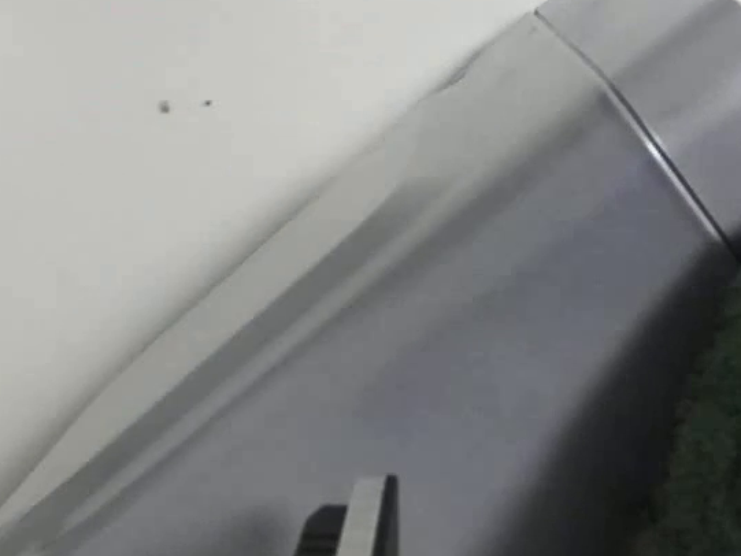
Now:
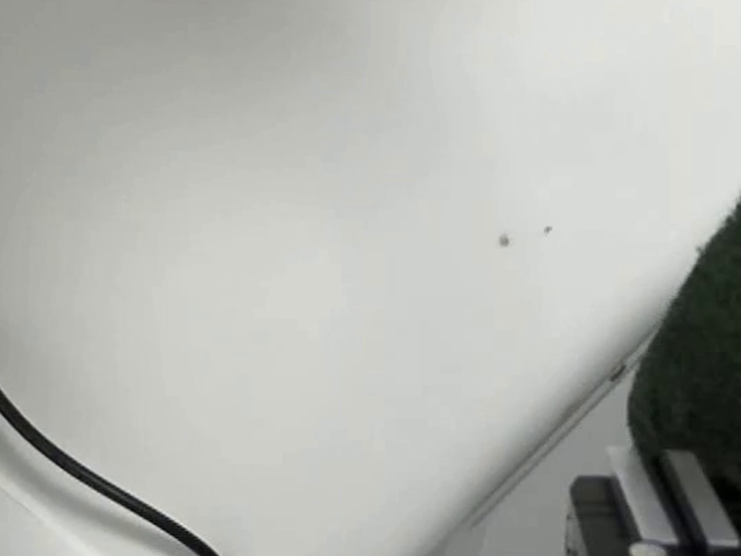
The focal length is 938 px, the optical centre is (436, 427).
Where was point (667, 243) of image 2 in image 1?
[322, 136]
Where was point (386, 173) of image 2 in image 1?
[43, 17]
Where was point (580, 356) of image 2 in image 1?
[236, 235]
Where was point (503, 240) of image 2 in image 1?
[163, 107]
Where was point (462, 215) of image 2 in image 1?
[121, 75]
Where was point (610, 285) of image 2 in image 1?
[266, 169]
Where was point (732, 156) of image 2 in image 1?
[385, 60]
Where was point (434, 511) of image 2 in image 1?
[91, 368]
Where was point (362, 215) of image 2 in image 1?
[17, 57]
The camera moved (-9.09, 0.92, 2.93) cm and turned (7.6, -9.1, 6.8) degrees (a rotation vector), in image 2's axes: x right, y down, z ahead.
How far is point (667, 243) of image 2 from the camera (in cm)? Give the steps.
Same point in image 1: (322, 136)
Lens distortion: small
Corrected for the turn = (322, 136) rotated by (-7.6, 9.1, -6.8) degrees = (448, 276)
Shift in x = 448 - 667 = -219 px
Pixels from centre = 448 - 436 = 12 px
Depth = (focal length * move right - pixels from centre * move ahead) / shift = (938 * (-9.09) - 12 * 2.93) / (-219) = (-8526.42 - 35.16) / (-219) = -8561.58 / (-219) = 39.1 cm
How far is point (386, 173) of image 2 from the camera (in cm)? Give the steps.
Same point in image 1: (43, 17)
Lens distortion: small
Corrected for the turn = (43, 17) rotated by (-7.6, 9.1, -6.8) degrees = (187, 210)
Shift in x = 187 - 386 = -199 px
Pixels from centre = 187 - 436 = -249 px
Depth = (focal length * move right - pixels from centre * move ahead) / shift = (938 * (-9.09) - (-249) * 2.93) / (-199) = (-8526.42 - (-729.57)) / (-199) = -7796.85 / (-199) = 39.2 cm
